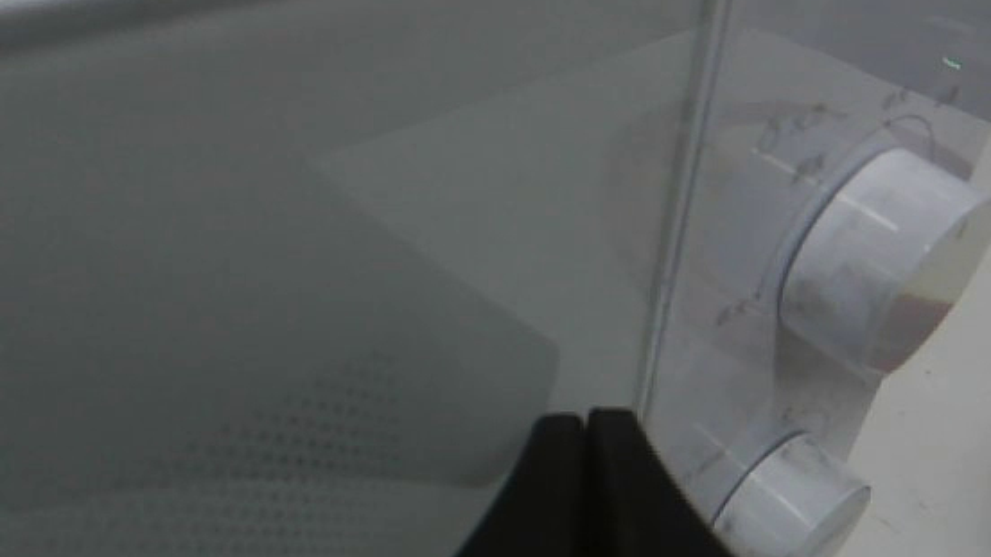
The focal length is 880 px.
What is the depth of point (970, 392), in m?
0.409
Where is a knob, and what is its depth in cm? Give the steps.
Pixel: (891, 250)
Opposite edges: (825, 350), (945, 171)
Size in pixels = √((945 - 825)² + (350 - 171)²) = 216 px
True size ≈ 3.5 cm
Distance = focal length × true size / size in pixels = 880 × 3.5 / 216 = 14.3 cm
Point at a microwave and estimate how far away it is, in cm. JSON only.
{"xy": [413, 151], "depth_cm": 8.3}
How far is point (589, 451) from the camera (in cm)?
10.5
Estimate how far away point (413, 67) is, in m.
0.078
